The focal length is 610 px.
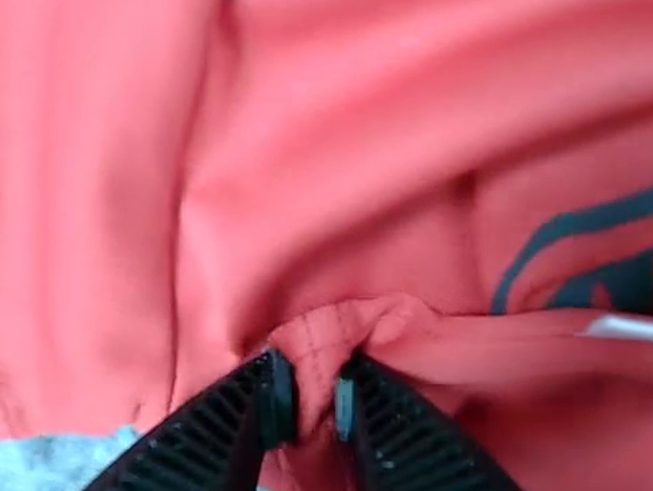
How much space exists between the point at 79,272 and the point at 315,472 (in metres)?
0.062

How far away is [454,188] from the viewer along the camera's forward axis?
10.9 cm

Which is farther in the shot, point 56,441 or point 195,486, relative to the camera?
point 56,441

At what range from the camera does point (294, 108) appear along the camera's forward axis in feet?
0.338

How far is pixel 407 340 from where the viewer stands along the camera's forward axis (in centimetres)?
12.1

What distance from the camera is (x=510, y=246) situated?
0.373 feet

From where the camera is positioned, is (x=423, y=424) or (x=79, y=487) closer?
(x=423, y=424)

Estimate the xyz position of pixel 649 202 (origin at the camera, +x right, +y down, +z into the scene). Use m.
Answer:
(0.058, -0.008, 0.111)

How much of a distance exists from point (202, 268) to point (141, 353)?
0.88 inches

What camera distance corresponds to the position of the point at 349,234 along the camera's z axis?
0.362 ft

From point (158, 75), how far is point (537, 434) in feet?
0.319

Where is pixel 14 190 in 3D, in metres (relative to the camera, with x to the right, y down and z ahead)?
(-0.056, -0.010, 0.110)

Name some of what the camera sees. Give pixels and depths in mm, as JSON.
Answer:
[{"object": "small white tag", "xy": [648, 334], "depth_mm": 115}]

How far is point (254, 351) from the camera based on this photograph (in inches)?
4.79

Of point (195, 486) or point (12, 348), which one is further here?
point (12, 348)

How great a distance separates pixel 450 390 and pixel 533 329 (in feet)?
0.066

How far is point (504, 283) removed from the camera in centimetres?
11.7

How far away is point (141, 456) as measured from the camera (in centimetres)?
9.4
